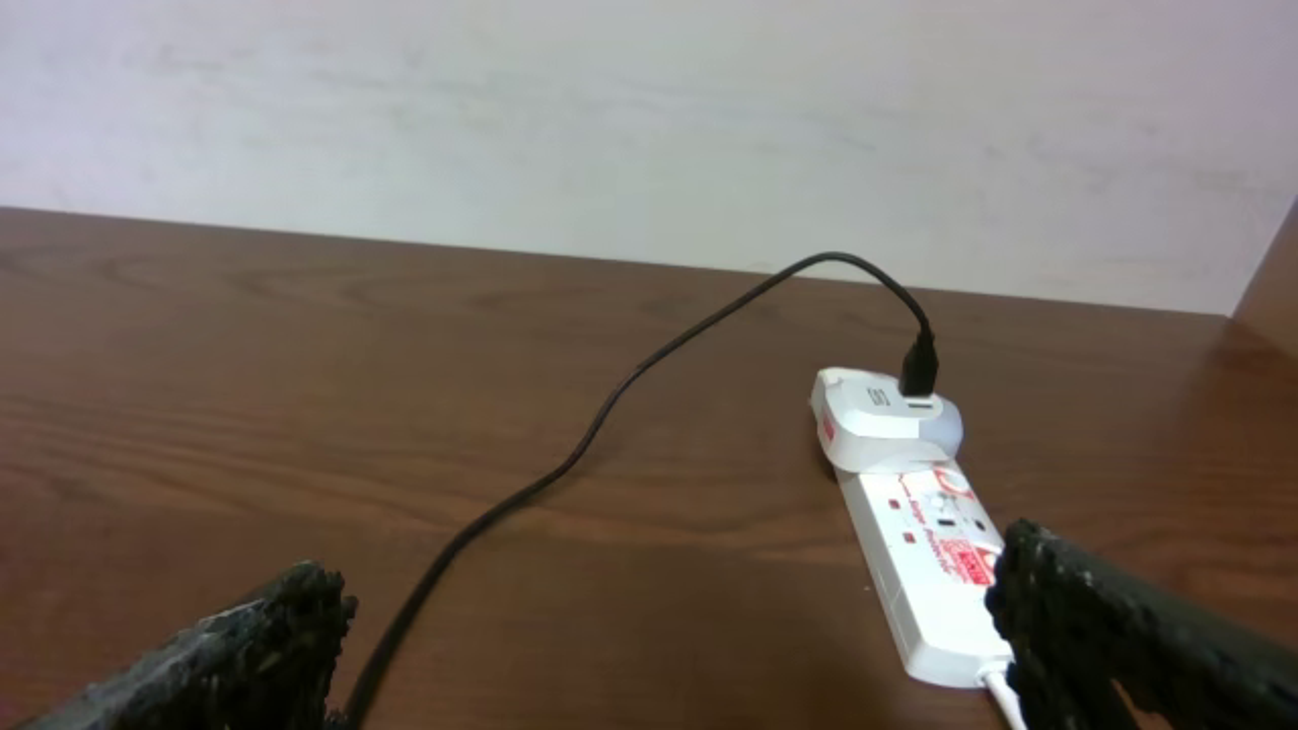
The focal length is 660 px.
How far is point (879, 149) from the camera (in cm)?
56.4
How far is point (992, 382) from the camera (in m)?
0.486
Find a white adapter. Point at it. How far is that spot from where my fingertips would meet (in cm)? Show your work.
Where the fingertips would meet: pixel (641, 603), depth: about 9.5 cm
White adapter: pixel (889, 434), depth: about 32.7 cm
Ahead = object depth - fingertip depth = 32.7 - 9.5 = 23.2 cm
Right of the fingertips: about 12.3 cm
Down from the fingertips: about 0.1 cm
Straight-line distance = sqrt(ahead^2 + right^2 + down^2) = sqrt(23.2^2 + 12.3^2 + 0.1^2) = 26.3 cm
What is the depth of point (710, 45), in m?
0.527
